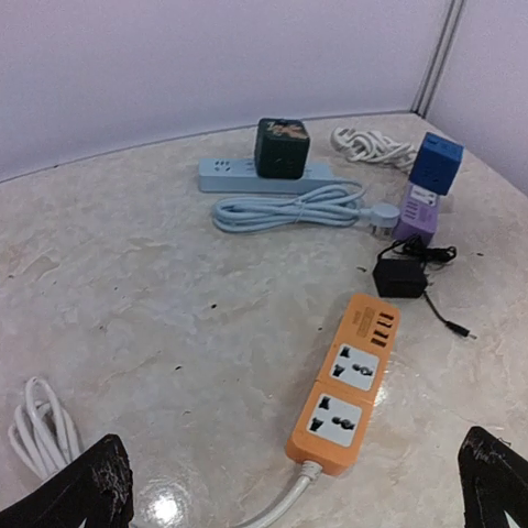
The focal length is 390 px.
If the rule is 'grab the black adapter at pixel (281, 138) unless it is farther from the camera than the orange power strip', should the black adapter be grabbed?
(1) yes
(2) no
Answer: (2) no
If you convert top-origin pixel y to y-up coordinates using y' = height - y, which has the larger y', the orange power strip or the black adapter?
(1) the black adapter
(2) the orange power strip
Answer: (1) the black adapter
